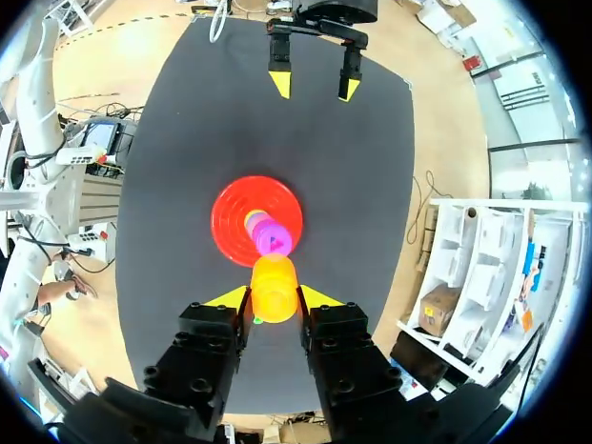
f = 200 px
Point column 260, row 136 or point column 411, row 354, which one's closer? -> Point column 260, row 136.
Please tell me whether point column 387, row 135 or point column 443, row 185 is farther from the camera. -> Point column 443, row 185.
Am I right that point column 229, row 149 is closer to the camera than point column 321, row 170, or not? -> Yes.
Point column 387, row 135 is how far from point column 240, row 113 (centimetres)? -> 35.8 cm.
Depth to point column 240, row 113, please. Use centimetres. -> 34.8 cm.
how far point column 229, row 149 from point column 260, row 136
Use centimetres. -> 6.6 cm.
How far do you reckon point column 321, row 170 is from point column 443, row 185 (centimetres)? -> 180.7 cm.
